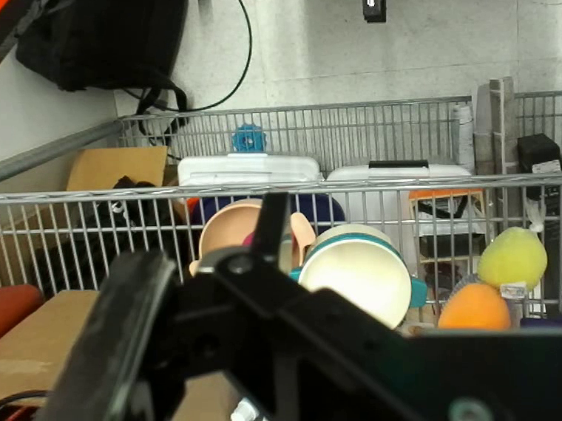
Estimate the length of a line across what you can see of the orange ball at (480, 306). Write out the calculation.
Real size ≈ 6.1 cm
Edges: (445, 305), (507, 307)
Size in the image = √((507 − 445)² + (307 − 305)²) = 62 px
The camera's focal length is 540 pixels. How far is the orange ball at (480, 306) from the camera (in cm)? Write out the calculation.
Distance from the camera = focal length × real size / size in the image = 540 × 6.1 / 62 = 53.1 cm
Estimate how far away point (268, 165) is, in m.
1.09
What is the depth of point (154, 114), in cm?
137.5
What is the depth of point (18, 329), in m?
0.64
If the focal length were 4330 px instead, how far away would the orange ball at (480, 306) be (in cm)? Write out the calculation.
Distance from the camera = focal length × real size / size in the image = 4330 × 6.1 / 62 = 426.0 cm
